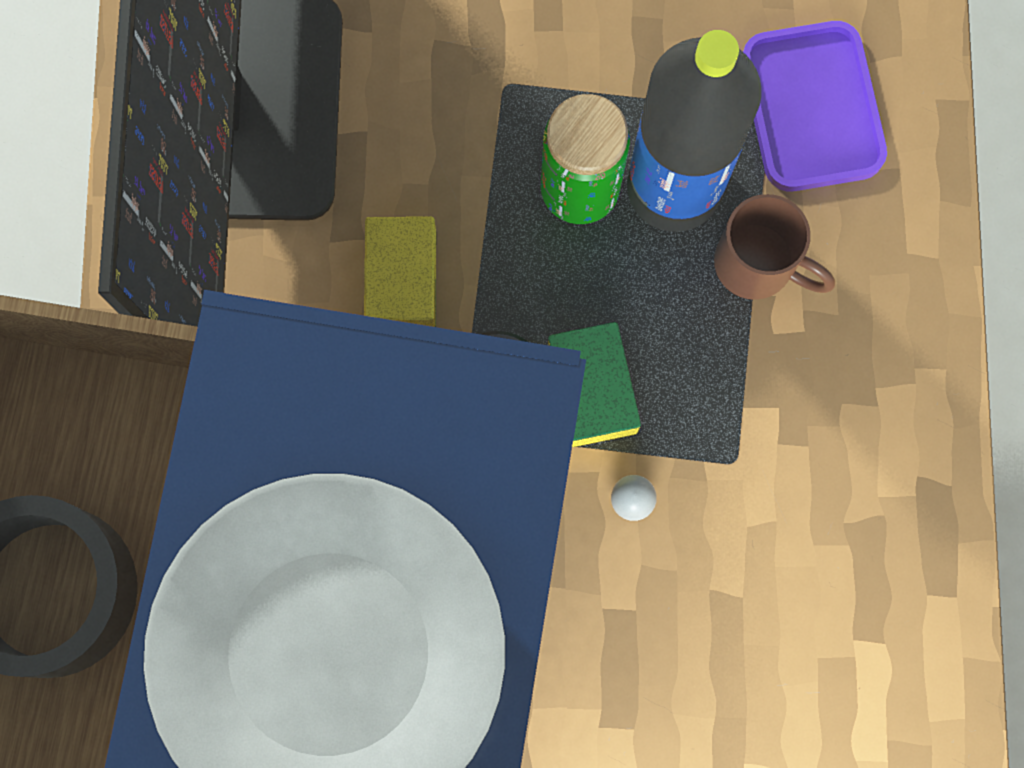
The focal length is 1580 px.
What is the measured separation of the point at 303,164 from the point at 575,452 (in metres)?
0.364

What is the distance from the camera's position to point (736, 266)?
4.495ft

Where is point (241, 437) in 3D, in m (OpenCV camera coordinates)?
(-0.138, 0.027, 0.805)

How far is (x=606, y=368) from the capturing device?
1384mm

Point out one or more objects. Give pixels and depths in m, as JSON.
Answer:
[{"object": "monitor", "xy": [192, 138], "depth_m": 1.206}, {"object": "sponge", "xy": [400, 269], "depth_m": 1.401}]

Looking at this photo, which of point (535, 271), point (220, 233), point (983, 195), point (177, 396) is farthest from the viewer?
point (983, 195)

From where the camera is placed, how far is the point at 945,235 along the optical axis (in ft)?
4.756

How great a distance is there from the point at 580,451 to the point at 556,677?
0.199 metres

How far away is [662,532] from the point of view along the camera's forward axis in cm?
139.5

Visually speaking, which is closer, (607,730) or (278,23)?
(607,730)

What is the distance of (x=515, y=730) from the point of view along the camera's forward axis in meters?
0.776

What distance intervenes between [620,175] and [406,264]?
205mm

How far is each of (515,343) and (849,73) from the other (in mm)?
781

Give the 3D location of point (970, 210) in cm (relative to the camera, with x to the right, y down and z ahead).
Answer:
(42.2, -16.0, 145.5)

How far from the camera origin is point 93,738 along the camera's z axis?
0.888 meters

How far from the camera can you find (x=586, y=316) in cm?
143.3

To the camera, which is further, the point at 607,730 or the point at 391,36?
the point at 391,36

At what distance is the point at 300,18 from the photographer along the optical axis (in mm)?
1480
